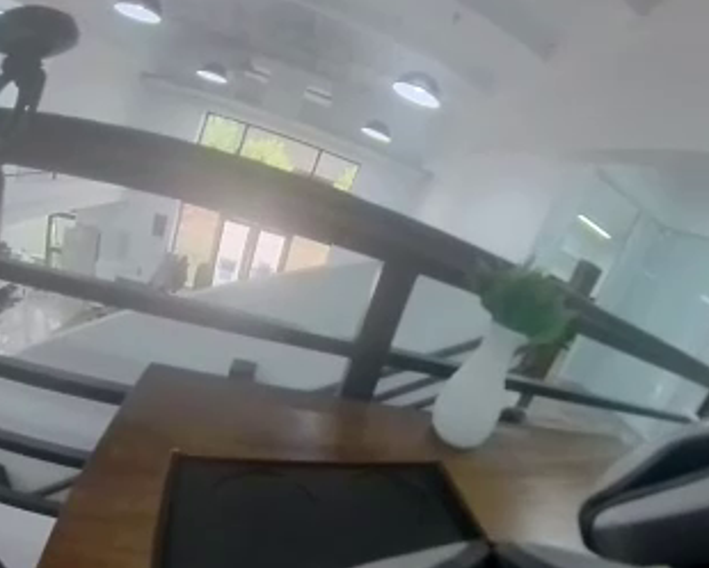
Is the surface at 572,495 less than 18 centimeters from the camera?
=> No
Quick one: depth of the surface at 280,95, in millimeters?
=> About 6452 millimeters
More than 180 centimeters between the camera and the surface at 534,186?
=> Yes
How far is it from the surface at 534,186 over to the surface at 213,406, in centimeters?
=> About 393.5 centimeters
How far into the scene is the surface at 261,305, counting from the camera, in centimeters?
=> About 215.6 centimeters
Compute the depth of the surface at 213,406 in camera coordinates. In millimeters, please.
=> About 433 millimeters
